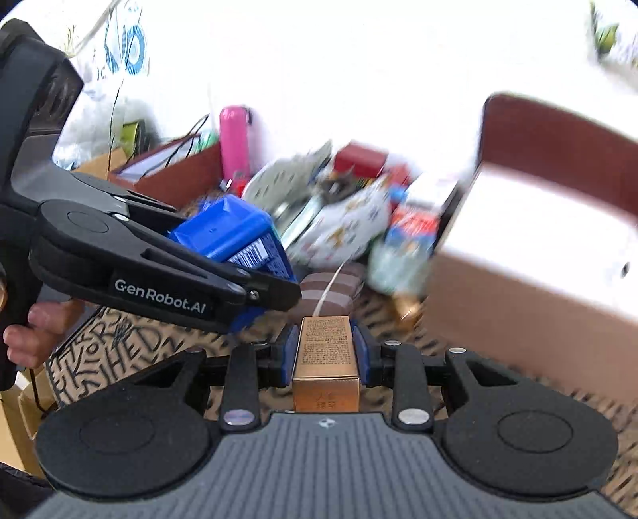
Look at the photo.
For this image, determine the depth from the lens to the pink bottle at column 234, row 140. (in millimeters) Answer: approximately 614 millimeters
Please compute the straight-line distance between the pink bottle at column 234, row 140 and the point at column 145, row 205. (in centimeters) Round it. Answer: approximately 52 centimeters
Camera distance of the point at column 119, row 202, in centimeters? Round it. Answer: approximately 13 centimeters
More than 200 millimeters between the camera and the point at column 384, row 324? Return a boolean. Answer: true
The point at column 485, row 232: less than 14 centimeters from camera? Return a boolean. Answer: false
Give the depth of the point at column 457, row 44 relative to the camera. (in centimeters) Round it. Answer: approximately 34 centimeters
